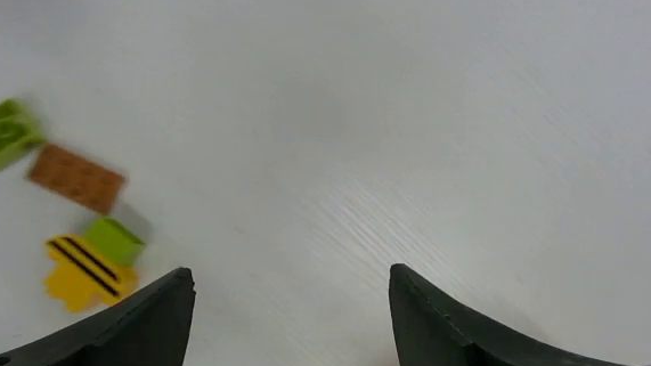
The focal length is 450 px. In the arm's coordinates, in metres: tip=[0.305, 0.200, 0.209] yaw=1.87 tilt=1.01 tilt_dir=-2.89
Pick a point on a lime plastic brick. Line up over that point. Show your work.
Lime plastic brick: at (1, 135)
Going straight down, the gripper lands at: (283, 279)
Offset right in the image: about -0.196 m
Offset up in the image: about 0.102 m
Image right, in the arm's axes = (cos(yaw), sin(yaw)) = (cos(1.87), sin(1.87)) = (-0.295, 0.956)
Image up, in the arm's axes = (-sin(yaw), cos(yaw)) = (-0.956, -0.295)
Move = offset right * image right + offset up * image up = -0.196 * (-0.295, 0.956) + 0.102 * (-0.956, -0.295) = (-0.040, -0.217) m
New position = tip + move = (0.305, 0.200) + (-0.040, -0.217) = (0.265, -0.017) m
Length of the move = sqrt((-0.040)^2 + (-0.217)^2) = 0.221 m
Lined up already (within 0.02 m)? 0.221 >= 0.02, so no
